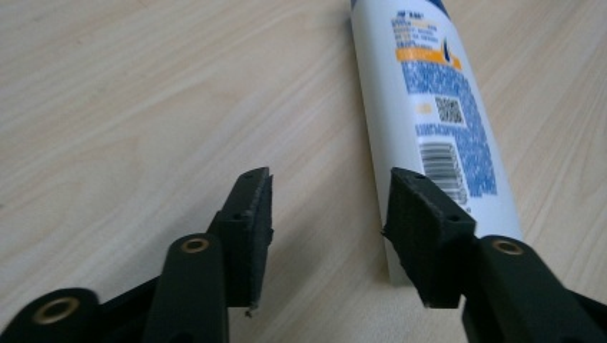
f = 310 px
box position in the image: Not in frame
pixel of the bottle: <437, 107>
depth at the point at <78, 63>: 16.0 centimeters
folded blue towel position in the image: Not in this picture
